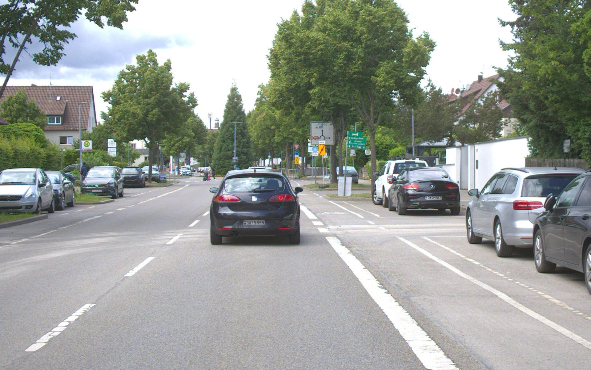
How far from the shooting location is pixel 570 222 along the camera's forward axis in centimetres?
1360

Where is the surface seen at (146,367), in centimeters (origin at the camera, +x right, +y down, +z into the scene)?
(-113, 143, 814)

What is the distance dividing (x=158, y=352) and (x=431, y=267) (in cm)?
786

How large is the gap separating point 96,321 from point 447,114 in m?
52.6

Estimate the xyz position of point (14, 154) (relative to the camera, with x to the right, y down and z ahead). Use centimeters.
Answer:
(-1318, -126, 4990)

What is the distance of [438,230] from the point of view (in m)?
24.1

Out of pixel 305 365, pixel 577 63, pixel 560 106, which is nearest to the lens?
pixel 305 365

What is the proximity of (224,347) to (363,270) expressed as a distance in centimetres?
661

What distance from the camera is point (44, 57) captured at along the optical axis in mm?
31255

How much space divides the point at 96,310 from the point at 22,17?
66.1ft

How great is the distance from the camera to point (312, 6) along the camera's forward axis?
70.2 meters

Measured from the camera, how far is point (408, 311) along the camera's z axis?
11220 millimetres

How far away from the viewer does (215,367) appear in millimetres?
8043

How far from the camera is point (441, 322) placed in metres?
10.4

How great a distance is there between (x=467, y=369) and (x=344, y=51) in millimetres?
37286

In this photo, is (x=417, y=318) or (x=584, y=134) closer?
(x=417, y=318)

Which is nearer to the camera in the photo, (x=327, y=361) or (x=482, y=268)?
(x=327, y=361)

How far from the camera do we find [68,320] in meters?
10.5

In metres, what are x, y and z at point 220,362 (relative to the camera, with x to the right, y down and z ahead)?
(-0.58, 1.41, 8.27)

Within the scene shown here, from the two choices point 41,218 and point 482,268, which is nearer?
point 482,268

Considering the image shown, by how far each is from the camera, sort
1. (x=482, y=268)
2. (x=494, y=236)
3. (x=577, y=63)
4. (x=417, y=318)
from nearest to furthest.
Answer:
1. (x=417, y=318)
2. (x=482, y=268)
3. (x=494, y=236)
4. (x=577, y=63)

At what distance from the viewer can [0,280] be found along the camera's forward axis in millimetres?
14412

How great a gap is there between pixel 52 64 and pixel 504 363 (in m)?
25.1
